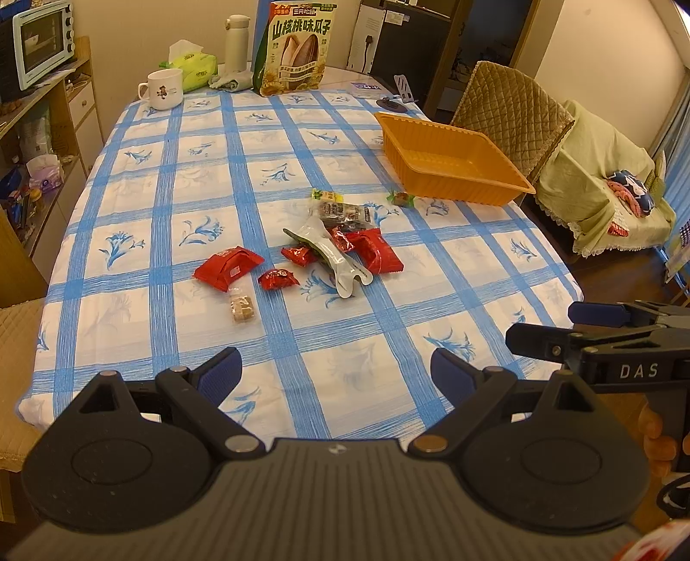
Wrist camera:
What's the distance between the spot at pixel [163, 93] and the spot at pixel [96, 347]? Measured in 3D, the distance from the spot at pixel [163, 93] to the spot at pixel [96, 347] is 22.5 inches.
I want to know how far the spot at pixel [204, 56] is from the camera. The spot at pixel [204, 56] has a depth from the camera of 25.8 inches.
Ranking the spot at pixel [234, 181] and the spot at pixel [163, 93] by distance from the camera, which comes out farther? Measured from the camera, the farther of the spot at pixel [234, 181] and the spot at pixel [163, 93] is the spot at pixel [163, 93].
Of the two, the spot at pixel [487, 212] and the spot at pixel [226, 183], which is closest to the camera? Of the two, the spot at pixel [487, 212] and the spot at pixel [226, 183], the one nearest the camera is the spot at pixel [226, 183].
How far away from the viewer does the spot at pixel [120, 284] sit? The camera sees the spot at pixel [120, 284] at a depth of 12.1 inches.
Can you tell how far the spot at pixel [96, 347] is from the camera? Measured from the camera, the spot at pixel [96, 347] is 10.0 inches away.
Compute the norm of the vector from the spot at pixel [226, 183] to the spot at pixel [487, 212]. The spot at pixel [226, 183] and the spot at pixel [487, 212] sit about 17.5 inches from each other.
